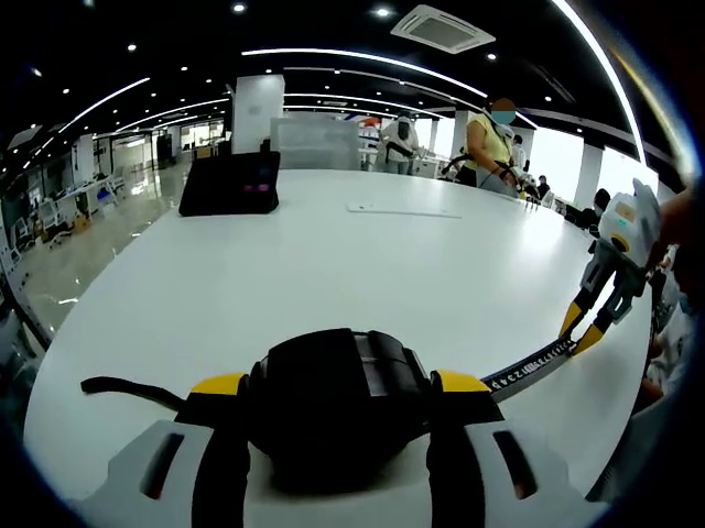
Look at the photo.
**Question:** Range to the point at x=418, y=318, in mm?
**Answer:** 228 millimetres

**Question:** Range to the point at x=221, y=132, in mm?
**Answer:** 4476 millimetres

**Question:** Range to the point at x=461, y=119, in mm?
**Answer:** 5007 millimetres

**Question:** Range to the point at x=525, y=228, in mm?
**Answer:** 619 millimetres

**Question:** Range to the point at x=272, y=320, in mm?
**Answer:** 211 millimetres

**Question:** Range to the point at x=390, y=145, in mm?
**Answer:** 2275 millimetres

